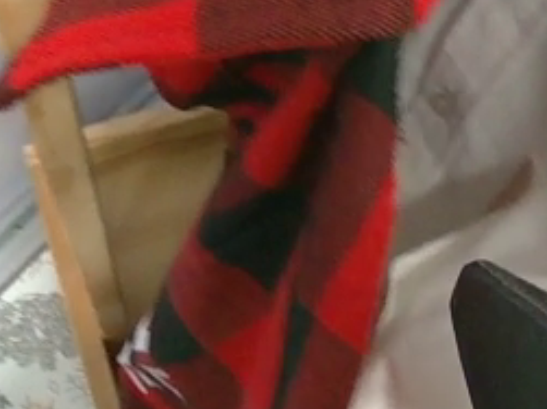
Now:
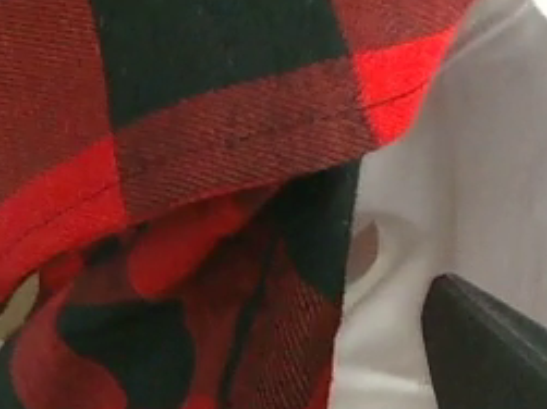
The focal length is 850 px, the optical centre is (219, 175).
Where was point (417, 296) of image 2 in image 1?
out of view
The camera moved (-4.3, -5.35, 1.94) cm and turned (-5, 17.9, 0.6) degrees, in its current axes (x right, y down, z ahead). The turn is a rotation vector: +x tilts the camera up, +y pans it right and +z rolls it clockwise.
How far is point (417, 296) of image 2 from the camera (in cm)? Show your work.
Same point in image 1: out of view, so can't triangulate
Depth by eye ≈ 27.2 cm
